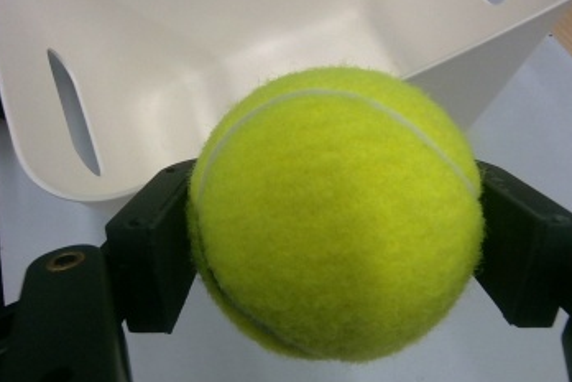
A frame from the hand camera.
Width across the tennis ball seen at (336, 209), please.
6.7 cm or so.
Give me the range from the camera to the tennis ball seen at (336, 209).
Estimated at 6.8 cm.
